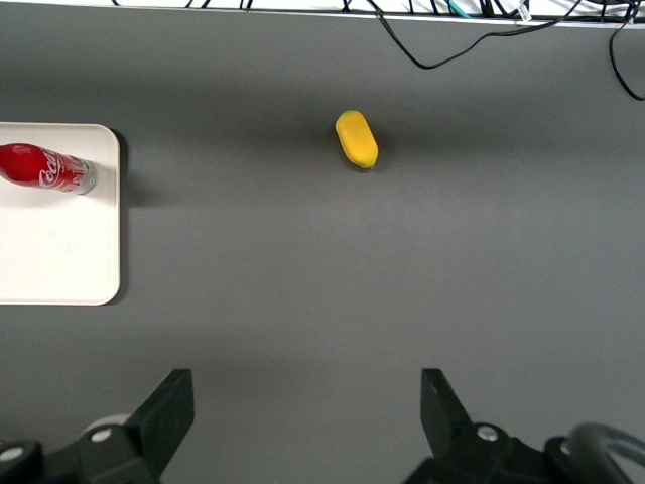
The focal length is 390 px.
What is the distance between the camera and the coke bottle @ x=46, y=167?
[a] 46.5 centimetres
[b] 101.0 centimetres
a
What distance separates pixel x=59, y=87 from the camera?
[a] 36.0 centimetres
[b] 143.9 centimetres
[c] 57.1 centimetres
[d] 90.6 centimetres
c
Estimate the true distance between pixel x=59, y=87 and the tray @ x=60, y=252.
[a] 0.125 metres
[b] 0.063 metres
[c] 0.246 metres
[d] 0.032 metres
c
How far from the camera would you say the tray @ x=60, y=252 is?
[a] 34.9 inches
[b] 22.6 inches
b
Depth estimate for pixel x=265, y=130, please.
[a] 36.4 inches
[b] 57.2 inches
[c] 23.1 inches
c
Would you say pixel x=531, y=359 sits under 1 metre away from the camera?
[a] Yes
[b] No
a
